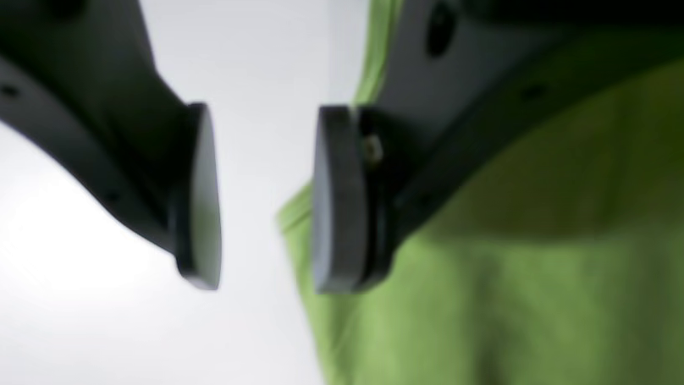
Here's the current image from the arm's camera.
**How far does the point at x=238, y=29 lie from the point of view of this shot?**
About 0.185 m

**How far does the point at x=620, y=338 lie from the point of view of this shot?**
About 0.170 m

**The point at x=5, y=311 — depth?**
About 0.192 m

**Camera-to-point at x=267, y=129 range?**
About 0.184 m

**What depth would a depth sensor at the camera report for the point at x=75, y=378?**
About 0.189 m

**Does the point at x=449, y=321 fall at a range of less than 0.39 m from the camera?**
Yes

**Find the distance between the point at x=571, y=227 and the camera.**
About 0.172 m

